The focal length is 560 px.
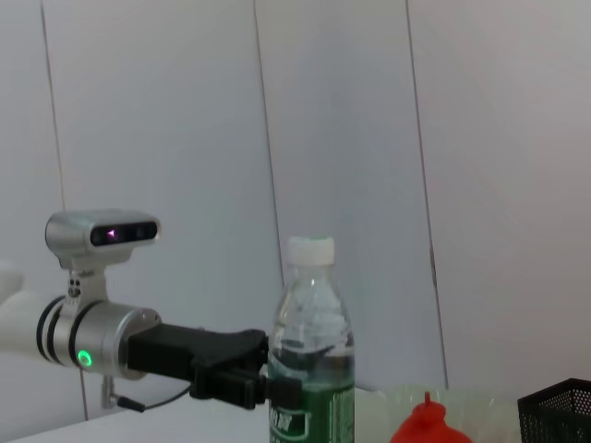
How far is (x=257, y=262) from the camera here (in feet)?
3.354

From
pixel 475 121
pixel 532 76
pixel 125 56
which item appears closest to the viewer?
pixel 532 76

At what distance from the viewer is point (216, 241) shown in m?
0.981

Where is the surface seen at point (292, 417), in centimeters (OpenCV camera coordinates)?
(-0.6, 12.7, 36.5)

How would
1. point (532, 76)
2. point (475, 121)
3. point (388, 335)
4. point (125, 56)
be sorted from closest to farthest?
point (532, 76)
point (475, 121)
point (388, 335)
point (125, 56)

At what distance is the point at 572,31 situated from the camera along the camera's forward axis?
53.0cm

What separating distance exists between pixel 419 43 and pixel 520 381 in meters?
0.412

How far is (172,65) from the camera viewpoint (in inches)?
37.48

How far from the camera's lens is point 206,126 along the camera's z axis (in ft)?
3.213

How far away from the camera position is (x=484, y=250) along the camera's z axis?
2.095ft

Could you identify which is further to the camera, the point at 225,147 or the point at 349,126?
the point at 225,147

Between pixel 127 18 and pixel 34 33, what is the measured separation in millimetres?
146

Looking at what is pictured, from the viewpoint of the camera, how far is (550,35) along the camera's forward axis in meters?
0.549

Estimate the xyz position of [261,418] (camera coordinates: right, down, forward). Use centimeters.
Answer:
(-5.5, 26.8, 76.8)

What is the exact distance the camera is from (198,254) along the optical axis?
0.963m

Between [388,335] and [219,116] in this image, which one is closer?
[388,335]

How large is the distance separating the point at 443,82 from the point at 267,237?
1.564ft

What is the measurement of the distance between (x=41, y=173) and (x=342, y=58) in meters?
0.478

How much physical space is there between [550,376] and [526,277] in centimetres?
10.3

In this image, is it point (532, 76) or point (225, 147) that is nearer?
point (532, 76)

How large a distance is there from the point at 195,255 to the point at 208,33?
39.0 cm

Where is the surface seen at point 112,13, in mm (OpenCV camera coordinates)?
(-303, -335, 903)

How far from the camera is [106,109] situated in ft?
2.928
